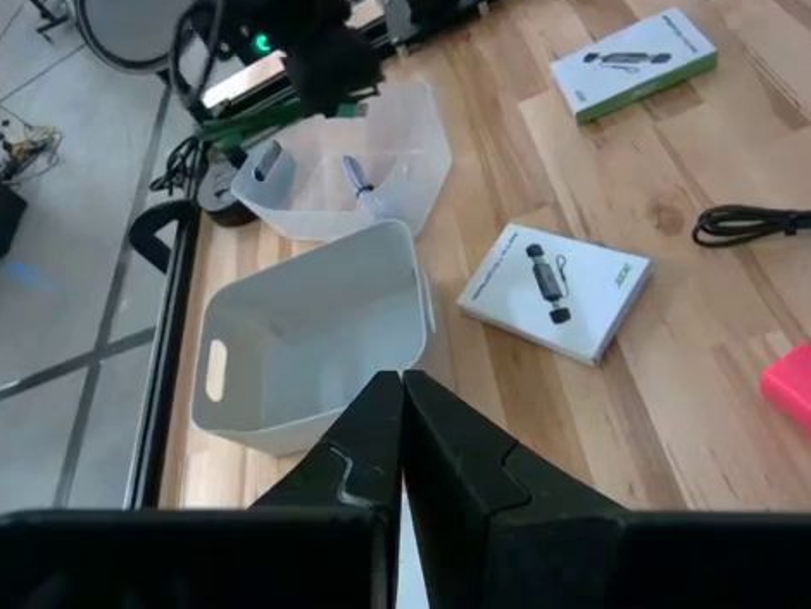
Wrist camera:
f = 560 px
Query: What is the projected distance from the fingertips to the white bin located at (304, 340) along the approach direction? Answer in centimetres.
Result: ~37.8 centimetres.
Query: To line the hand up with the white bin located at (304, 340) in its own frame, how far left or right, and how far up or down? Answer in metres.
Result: 0.062 metres left; 0.154 metres down.
